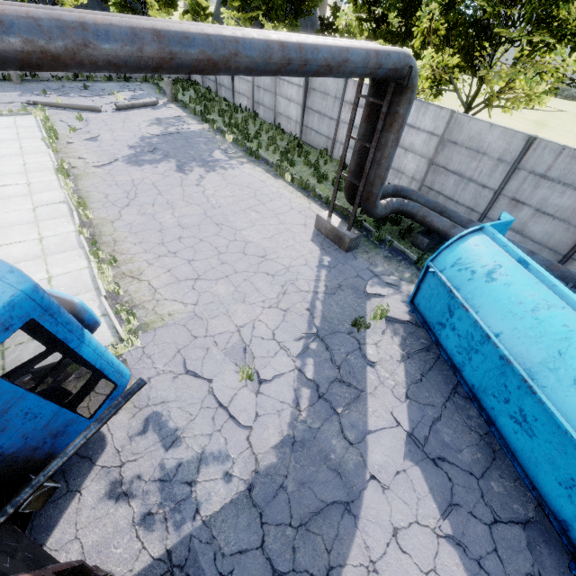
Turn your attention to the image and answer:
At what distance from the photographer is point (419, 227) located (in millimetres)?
11711

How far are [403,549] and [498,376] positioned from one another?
3164 millimetres

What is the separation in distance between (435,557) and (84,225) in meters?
11.8

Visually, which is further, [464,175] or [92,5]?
[92,5]

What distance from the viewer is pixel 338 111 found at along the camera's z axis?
14875mm

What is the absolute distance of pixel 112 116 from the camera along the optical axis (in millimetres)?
17406

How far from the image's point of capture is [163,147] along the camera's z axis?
14.8m

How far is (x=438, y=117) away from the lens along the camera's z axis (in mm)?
11250

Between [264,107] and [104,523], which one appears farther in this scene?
[264,107]

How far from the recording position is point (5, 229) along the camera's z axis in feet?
28.5

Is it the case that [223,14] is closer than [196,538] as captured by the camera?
No

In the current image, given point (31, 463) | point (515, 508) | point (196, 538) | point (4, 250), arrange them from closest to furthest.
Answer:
point (31, 463) < point (196, 538) < point (515, 508) < point (4, 250)

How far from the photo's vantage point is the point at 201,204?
1108 centimetres

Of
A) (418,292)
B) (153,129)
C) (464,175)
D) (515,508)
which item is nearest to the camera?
(515,508)

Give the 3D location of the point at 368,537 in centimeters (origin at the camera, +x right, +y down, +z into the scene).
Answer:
(124, 385, 444)

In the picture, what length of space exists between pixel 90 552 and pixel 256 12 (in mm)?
26568

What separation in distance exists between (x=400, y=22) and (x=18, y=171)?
57.0ft

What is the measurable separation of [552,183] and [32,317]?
13.2m

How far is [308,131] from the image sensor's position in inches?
677

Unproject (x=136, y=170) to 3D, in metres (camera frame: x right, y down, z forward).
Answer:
(-6.62, -5.13, 12.57)

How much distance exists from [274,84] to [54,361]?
19.3 metres

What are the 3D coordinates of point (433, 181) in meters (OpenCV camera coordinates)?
(6.15, -4.51, 12.19)

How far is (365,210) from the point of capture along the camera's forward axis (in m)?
9.62
